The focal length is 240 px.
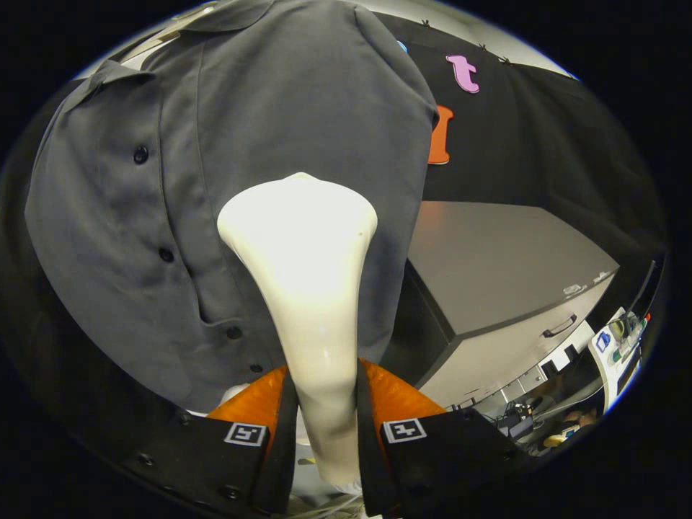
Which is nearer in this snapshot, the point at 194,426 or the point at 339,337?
the point at 194,426

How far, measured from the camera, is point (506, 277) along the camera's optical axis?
0.758 feet

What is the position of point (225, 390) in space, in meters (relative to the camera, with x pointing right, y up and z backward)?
(-0.157, -0.201, -0.239)

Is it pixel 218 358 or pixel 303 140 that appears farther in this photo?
pixel 218 358

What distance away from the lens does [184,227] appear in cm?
15.2

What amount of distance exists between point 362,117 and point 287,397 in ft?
0.740

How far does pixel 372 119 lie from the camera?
0.532 feet

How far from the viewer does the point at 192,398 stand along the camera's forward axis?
0.752 ft

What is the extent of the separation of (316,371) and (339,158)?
17.2 cm

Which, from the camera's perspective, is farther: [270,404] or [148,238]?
[148,238]

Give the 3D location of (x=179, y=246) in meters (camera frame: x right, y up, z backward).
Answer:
(-0.132, 0.014, -0.155)

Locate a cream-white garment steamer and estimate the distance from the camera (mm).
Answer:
[301,245], 119 mm

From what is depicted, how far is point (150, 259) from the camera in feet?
0.484

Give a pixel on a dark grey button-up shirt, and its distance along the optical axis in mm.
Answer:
(146, 216), 135 mm

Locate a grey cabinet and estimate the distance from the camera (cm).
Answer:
(507, 288), 21.5 cm

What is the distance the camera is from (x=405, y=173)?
0.592 feet

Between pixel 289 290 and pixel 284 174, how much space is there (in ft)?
0.355

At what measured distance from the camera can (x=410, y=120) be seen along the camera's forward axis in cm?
16.1

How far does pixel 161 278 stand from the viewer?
0.157m

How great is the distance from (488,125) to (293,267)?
1.299m
